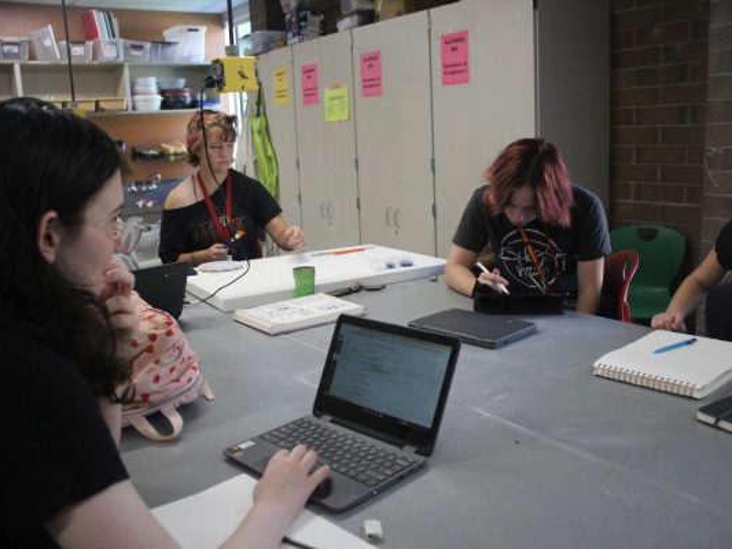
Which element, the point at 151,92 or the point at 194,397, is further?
the point at 151,92

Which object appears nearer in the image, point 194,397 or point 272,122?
point 194,397

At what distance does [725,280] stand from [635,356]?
0.88 metres

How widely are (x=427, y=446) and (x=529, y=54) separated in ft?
7.58

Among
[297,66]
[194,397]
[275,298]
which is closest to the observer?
[194,397]

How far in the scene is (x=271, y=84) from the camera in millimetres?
4911

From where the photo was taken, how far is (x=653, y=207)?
3.34m

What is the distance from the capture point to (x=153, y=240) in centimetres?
499

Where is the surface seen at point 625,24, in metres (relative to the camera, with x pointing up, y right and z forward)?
(1.16, 1.20, 3.29)

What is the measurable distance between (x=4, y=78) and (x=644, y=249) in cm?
456

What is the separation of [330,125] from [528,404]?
3257 millimetres

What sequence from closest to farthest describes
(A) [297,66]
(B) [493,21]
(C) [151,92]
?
1. (B) [493,21]
2. (A) [297,66]
3. (C) [151,92]

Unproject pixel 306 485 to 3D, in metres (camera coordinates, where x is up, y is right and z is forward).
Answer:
(-0.31, -0.09, 1.04)

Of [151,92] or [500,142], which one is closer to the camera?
[500,142]

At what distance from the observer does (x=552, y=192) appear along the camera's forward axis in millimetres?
2282

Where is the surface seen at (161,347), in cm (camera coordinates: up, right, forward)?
(-14, -39, 137)

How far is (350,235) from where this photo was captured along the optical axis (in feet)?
14.3

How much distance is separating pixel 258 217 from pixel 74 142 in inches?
90.1

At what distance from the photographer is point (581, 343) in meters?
1.72

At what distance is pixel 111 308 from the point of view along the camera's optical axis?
1111 mm

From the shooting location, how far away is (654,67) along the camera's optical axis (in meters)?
3.23

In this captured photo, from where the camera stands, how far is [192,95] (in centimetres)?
584

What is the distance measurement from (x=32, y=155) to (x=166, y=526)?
535 mm
